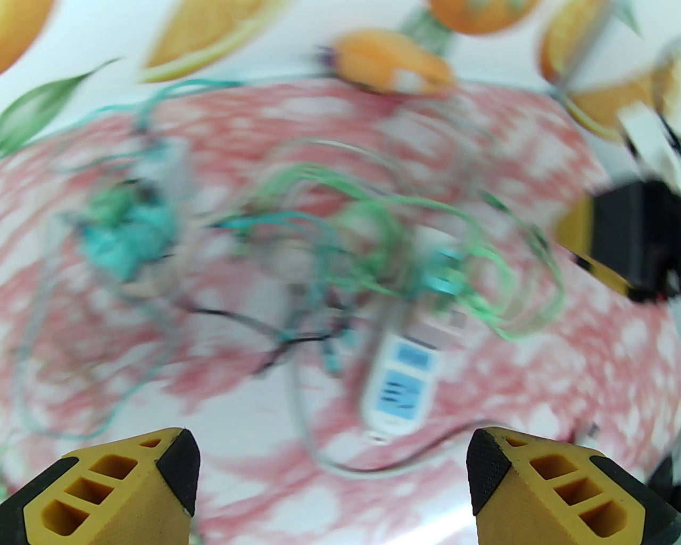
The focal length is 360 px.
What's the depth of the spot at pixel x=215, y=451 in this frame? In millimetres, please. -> ~248 mm
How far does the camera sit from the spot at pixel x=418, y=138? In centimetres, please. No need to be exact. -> ~42 cm
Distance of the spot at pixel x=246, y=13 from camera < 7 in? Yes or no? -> no
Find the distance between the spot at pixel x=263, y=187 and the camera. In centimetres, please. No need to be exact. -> ~36 cm
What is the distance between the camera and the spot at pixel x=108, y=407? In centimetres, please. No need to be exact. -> ~24 cm
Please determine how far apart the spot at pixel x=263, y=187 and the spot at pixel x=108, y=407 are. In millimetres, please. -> ~260 mm
